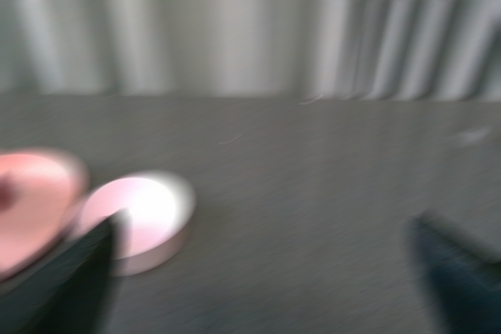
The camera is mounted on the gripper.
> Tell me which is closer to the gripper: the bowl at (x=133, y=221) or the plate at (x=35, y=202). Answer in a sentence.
Checking the bowl at (x=133, y=221) against the plate at (x=35, y=202), the one nearer my gripper is the bowl.
